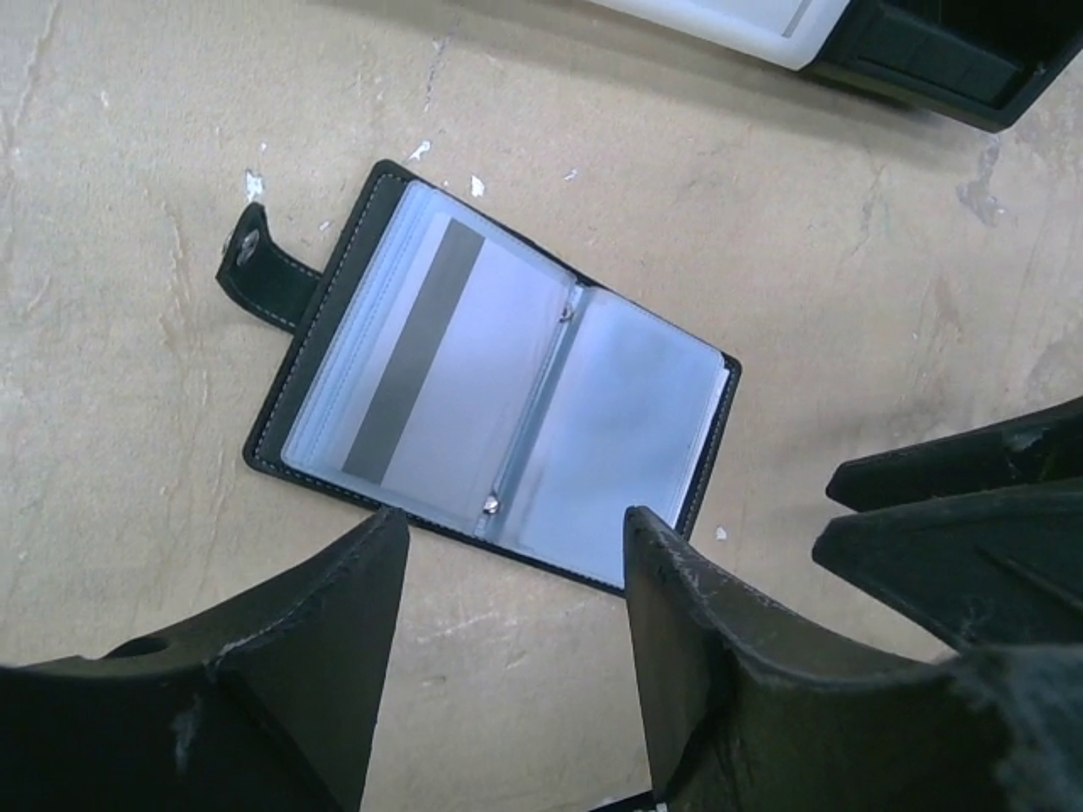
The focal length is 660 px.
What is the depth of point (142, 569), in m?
0.19
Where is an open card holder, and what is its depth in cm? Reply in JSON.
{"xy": [491, 398], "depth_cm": 21.4}
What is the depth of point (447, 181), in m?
0.22
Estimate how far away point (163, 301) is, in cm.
18.8
